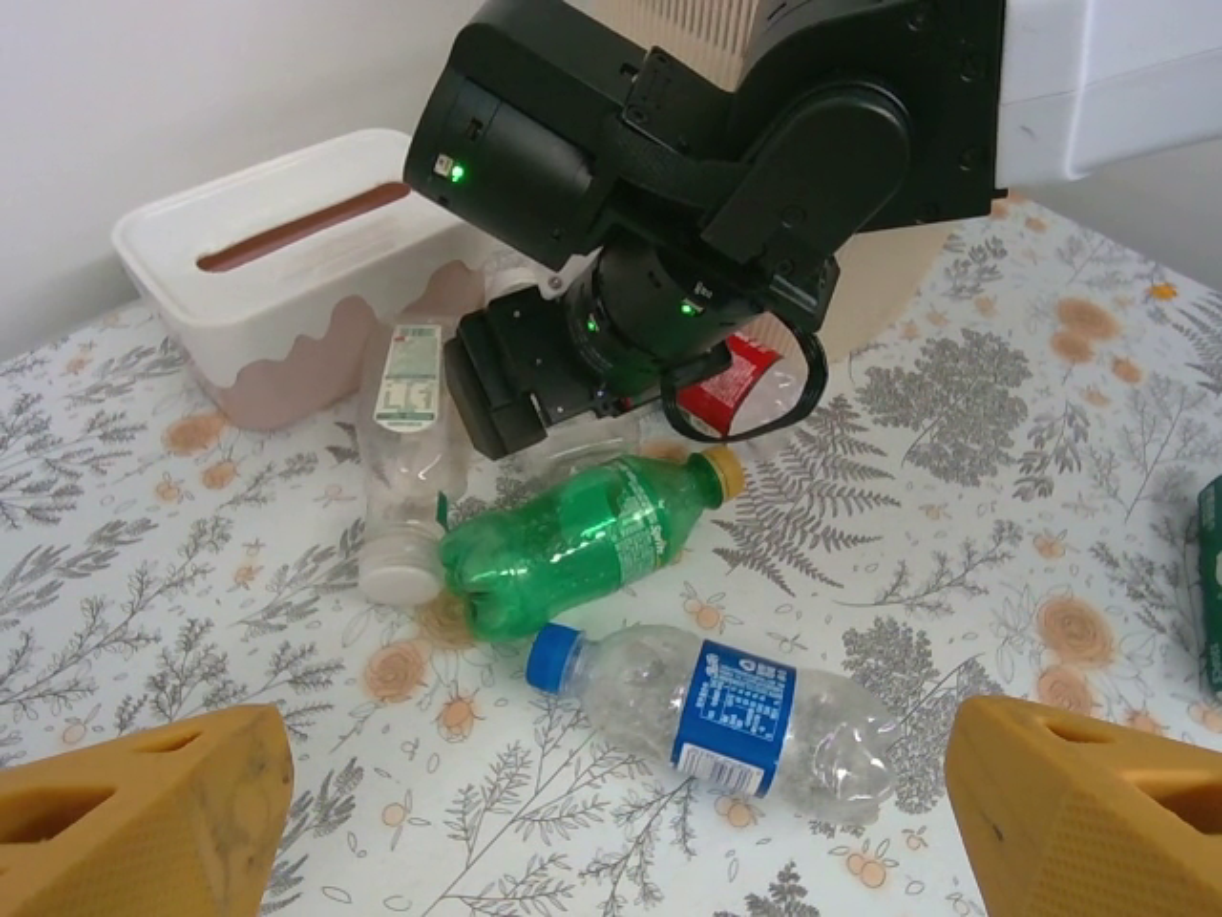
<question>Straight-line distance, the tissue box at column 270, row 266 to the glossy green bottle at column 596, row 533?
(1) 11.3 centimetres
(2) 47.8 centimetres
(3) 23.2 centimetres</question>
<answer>(3)</answer>
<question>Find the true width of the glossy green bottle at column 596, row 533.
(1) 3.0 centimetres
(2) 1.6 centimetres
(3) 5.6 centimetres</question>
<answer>(3)</answer>
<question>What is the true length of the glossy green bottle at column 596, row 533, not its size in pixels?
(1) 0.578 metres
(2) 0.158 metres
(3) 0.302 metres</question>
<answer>(2)</answer>
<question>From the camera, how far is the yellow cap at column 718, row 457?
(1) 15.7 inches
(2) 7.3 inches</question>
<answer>(1)</answer>
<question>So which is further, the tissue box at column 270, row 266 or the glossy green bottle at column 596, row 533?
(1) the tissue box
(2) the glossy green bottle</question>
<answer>(1)</answer>
